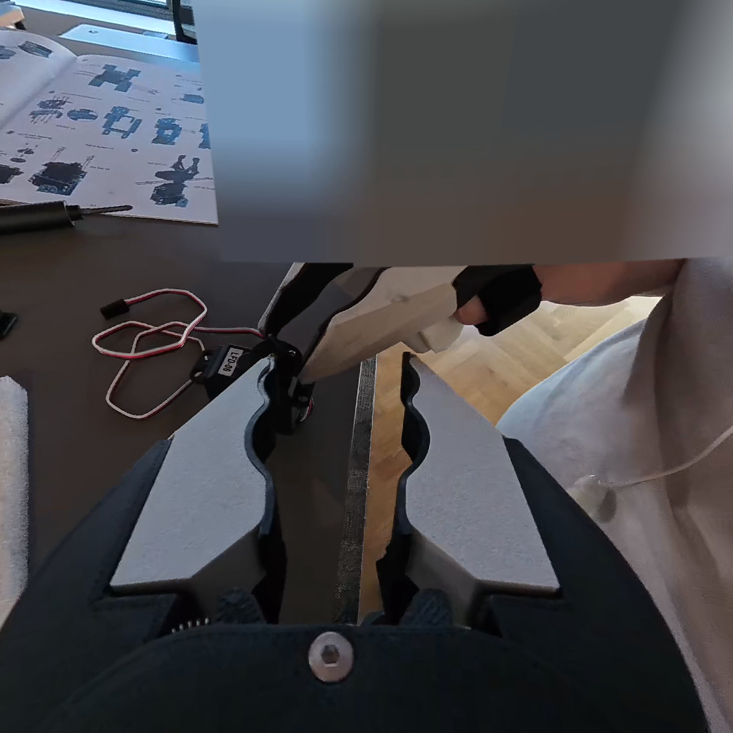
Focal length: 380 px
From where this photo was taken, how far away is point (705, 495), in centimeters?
Approximately 14.1 cm.
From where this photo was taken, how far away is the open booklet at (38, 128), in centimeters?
Approximately 32.1 cm.
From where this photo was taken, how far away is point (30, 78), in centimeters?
Approximately 36.6 cm.
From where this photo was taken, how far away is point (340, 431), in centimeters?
Approximately 19.7 cm.
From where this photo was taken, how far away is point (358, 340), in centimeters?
Approximately 13.7 cm.
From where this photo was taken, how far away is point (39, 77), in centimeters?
Approximately 37.3 cm.
